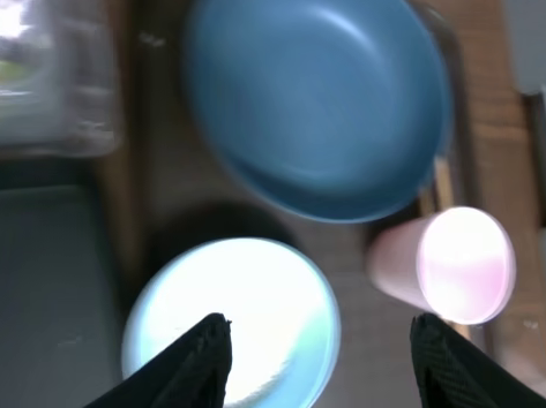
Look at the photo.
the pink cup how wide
9.8 cm

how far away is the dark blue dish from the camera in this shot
31.3 cm

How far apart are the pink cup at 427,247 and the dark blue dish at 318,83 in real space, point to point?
16.3 cm

